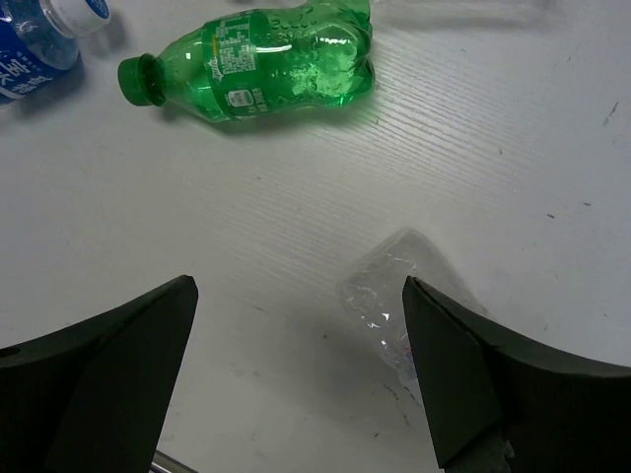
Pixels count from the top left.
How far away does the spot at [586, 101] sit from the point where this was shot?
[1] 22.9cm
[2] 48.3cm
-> [1]
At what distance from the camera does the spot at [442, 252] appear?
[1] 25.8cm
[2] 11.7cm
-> [1]
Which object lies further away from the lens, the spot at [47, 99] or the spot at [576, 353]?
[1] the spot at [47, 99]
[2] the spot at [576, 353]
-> [1]
